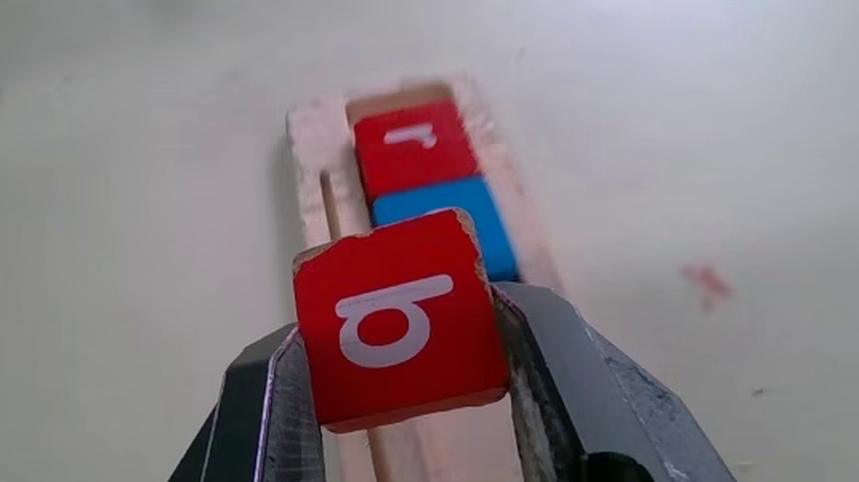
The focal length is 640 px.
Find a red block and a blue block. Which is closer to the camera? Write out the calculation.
Red block: at (393, 301), depth: about 10.0 cm
Blue block: at (468, 194), depth: about 17.0 cm
Compare the depths: 10.0 < 17.0
Closer: red block
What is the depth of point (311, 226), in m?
0.18
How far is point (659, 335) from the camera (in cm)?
16.1
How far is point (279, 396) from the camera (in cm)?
7.9
